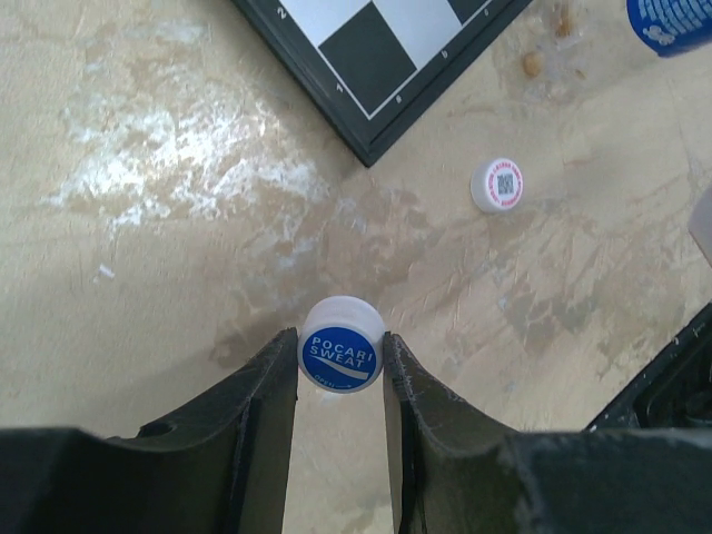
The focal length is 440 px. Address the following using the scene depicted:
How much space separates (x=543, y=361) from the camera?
0.28 metres

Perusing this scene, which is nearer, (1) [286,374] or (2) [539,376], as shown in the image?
(1) [286,374]

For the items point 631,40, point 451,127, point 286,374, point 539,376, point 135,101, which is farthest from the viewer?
point 631,40

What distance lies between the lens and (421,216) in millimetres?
229

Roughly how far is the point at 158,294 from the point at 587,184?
26.9 cm

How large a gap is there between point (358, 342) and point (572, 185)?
21.3 centimetres

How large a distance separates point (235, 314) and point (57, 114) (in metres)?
0.10

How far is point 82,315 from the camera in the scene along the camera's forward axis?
16.2cm

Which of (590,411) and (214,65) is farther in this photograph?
(590,411)

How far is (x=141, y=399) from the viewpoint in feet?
0.57

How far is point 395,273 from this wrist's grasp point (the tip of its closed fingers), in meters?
0.08

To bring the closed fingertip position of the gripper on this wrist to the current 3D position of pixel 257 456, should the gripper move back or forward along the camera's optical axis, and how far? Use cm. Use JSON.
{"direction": "back", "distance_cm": 5.7}

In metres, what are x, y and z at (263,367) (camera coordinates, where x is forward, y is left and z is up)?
(0.108, 0.025, -0.024)

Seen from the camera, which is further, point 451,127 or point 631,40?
point 631,40

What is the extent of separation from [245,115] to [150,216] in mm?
58

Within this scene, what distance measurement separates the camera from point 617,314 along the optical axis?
0.32 m

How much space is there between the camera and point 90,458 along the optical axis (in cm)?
4.0

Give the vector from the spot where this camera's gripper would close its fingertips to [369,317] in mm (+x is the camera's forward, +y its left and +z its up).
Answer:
(0, -10, 8)

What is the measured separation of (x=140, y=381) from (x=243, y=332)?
0.145 ft

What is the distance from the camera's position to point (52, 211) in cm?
15.6

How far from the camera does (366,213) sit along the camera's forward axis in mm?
214

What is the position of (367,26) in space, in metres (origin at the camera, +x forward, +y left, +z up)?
(0.185, -0.002, 0.105)

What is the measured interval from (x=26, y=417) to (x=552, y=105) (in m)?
0.31

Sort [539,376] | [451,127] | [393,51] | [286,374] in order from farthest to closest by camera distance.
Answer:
[539,376] > [451,127] > [393,51] > [286,374]

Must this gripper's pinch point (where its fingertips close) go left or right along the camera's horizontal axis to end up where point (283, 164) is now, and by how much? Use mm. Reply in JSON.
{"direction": "left", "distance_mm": 27}

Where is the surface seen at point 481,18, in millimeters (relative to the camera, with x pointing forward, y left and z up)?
(213, -58, 125)

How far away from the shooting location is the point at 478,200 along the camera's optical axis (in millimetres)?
241
